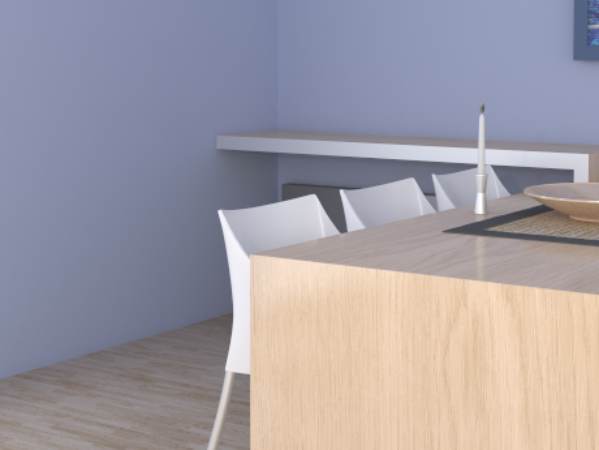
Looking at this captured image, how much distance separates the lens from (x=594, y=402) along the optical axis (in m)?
2.37

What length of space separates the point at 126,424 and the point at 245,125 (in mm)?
1965

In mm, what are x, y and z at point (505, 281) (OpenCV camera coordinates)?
(447, 122, 2494)

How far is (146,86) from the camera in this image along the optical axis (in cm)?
496

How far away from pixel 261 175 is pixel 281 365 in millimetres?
2852

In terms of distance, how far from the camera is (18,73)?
442 cm

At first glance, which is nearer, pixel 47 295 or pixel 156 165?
pixel 47 295

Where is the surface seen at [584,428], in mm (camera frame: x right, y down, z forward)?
(590, 421, 2395)

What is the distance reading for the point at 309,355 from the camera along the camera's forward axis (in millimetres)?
2799

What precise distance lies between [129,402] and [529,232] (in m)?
1.69

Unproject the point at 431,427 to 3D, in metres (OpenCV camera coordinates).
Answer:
(0.30, 0.45, 2.62)

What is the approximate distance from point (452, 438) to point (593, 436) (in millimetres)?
337

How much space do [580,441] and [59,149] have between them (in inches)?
109

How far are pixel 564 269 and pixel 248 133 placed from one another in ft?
9.92

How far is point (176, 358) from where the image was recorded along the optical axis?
4.75 metres

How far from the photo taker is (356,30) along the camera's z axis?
5378 millimetres

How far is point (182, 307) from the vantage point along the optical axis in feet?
17.3

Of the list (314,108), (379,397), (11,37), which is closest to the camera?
(379,397)

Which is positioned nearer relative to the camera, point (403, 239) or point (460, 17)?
point (403, 239)

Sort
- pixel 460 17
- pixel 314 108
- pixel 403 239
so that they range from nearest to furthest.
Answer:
pixel 403 239
pixel 460 17
pixel 314 108

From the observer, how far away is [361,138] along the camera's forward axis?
5.12m

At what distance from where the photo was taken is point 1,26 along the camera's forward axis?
4332 millimetres

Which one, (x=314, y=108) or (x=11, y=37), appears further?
(x=314, y=108)
